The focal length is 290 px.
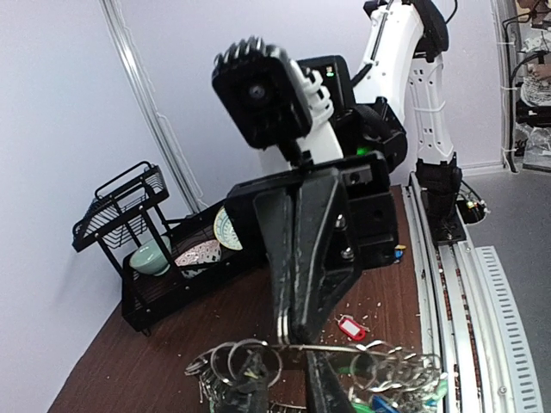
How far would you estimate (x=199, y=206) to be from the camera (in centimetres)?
102.7

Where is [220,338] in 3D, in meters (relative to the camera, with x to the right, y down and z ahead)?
(-0.113, 0.222, 0.481)

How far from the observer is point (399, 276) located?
18.84 inches

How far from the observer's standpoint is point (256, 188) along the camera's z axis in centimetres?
16.7

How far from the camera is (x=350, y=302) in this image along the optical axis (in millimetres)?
468

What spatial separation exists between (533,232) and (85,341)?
3.322ft

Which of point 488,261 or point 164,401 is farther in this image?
point 488,261

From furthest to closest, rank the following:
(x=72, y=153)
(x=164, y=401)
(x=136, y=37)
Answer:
(x=136, y=37)
(x=72, y=153)
(x=164, y=401)

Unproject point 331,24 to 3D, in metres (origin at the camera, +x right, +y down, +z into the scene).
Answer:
(0.113, -0.459, 0.589)

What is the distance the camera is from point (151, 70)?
768mm

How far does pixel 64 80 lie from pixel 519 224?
3.669 ft

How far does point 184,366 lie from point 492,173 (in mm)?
838

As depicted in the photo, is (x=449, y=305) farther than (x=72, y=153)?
No

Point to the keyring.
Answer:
(389, 372)

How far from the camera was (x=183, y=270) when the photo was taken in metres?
0.54

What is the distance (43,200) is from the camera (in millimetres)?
502

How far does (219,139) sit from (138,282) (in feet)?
1.58

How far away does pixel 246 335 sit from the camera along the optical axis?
474 mm
